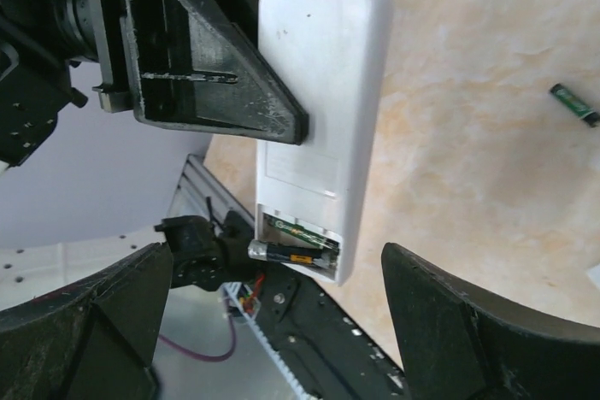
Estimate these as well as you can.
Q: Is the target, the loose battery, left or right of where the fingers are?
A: right
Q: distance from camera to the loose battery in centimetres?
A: Around 27.3 cm.
